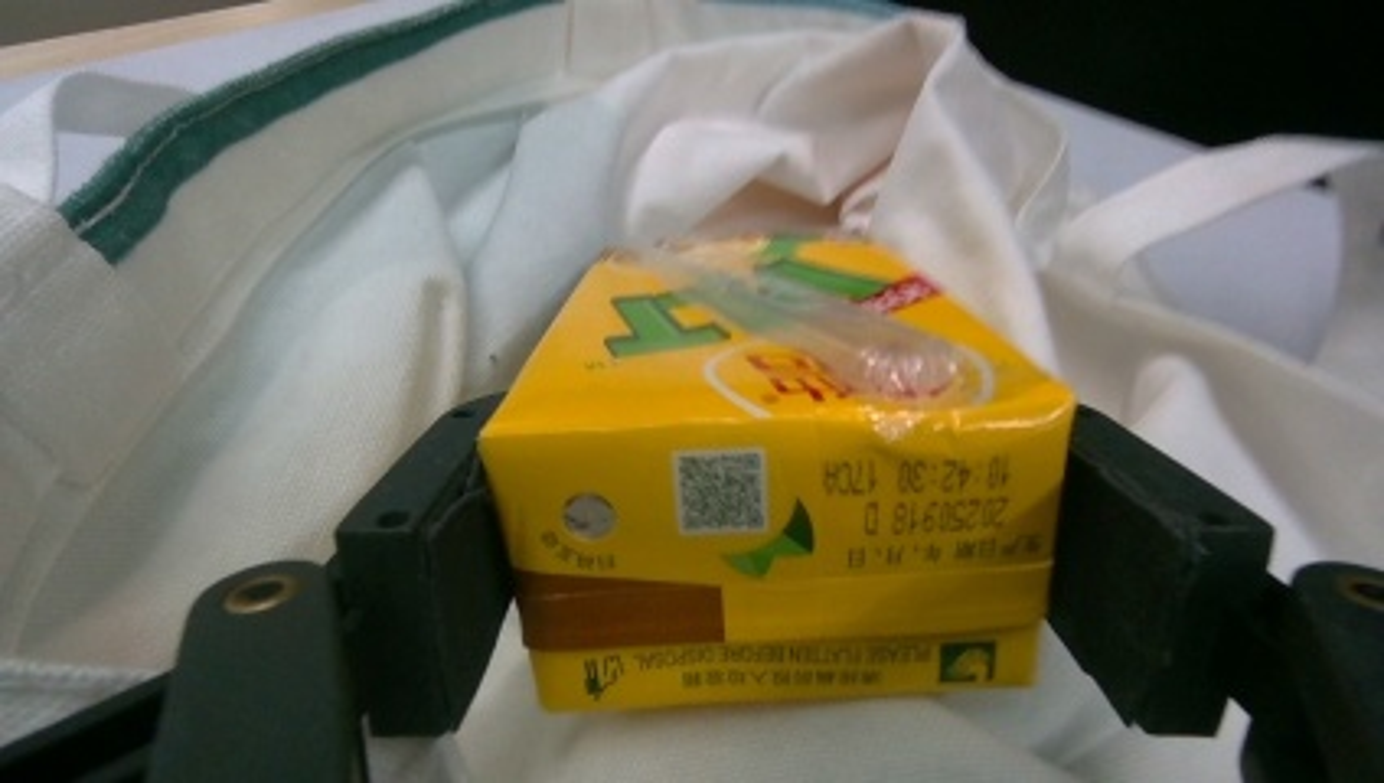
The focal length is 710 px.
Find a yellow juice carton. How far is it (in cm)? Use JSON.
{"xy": [781, 530], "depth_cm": 7.7}
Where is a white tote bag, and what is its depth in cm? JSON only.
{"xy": [295, 278], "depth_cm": 13.9}
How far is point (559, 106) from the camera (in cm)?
19.7
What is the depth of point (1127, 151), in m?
0.346
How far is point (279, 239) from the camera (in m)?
0.136
